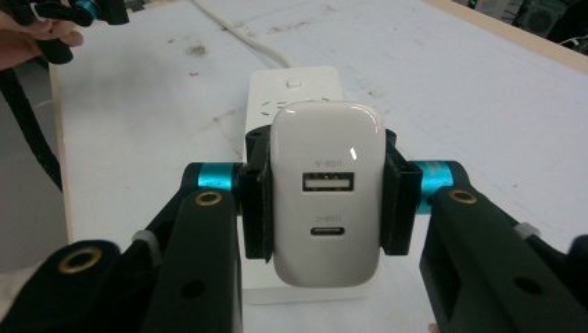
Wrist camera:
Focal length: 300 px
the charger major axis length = 5.9cm
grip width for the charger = 3.3cm
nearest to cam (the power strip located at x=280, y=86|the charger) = the charger
